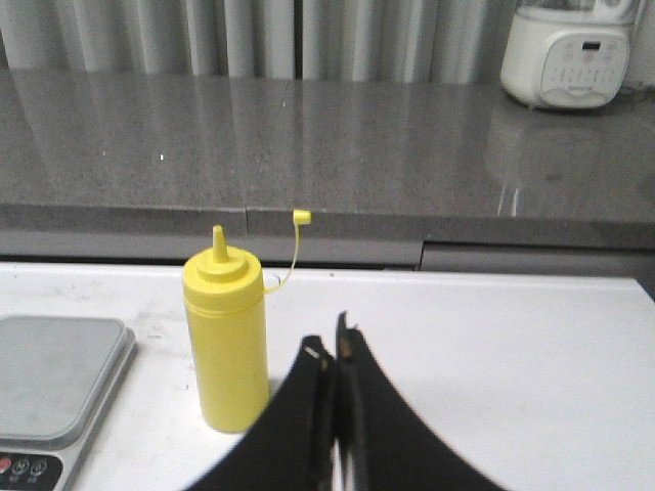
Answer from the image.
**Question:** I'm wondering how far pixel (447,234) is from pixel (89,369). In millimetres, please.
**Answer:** 426 millimetres

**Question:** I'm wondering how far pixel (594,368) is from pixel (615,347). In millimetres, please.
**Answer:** 50 millimetres

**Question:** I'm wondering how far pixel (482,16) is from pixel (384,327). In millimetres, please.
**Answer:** 808 millimetres

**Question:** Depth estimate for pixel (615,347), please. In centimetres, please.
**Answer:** 56.4 centimetres

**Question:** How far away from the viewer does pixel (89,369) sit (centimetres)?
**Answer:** 46.3 centimetres

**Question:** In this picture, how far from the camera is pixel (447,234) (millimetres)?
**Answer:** 637 millimetres

